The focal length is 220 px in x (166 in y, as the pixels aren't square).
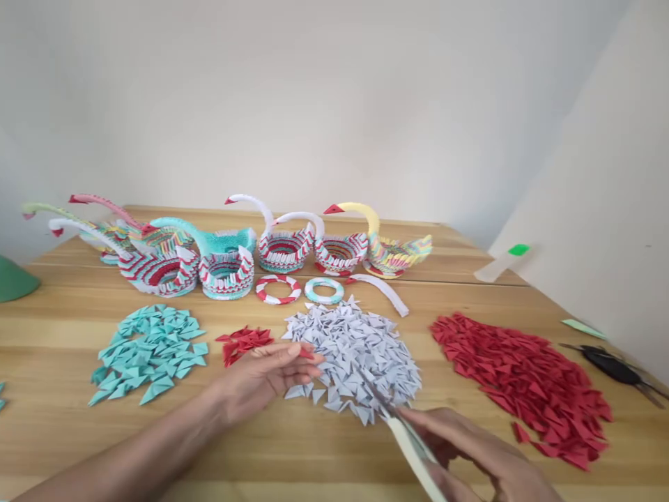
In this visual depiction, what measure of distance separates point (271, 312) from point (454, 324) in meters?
0.356

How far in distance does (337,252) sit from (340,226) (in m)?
0.167

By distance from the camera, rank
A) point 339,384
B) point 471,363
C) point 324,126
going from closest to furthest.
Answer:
point 339,384 < point 471,363 < point 324,126

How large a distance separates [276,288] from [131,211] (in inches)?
25.01

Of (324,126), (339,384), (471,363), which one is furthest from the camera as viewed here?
(324,126)

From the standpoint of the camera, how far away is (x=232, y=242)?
50.4cm

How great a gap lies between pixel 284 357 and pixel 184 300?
0.282 metres

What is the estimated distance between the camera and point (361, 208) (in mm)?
477

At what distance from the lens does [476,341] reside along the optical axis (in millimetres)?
451

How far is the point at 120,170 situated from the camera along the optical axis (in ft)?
1.760

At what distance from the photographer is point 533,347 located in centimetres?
44.7

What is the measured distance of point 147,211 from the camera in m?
0.624

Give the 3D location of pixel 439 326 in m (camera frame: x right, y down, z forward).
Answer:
(0.193, 0.189, 0.470)

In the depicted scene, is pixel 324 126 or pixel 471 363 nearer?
pixel 471 363

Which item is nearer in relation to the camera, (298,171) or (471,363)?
(471,363)

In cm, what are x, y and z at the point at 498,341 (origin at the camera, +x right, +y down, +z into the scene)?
(27.5, 20.9, 45.0)

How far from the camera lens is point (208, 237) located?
476 mm

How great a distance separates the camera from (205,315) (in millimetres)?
371

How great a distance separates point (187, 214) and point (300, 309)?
0.604 meters

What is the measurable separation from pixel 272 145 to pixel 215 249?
0.399m

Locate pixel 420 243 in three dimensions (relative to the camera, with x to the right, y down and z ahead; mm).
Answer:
(193, -22, 570)

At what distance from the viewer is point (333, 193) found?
659 mm
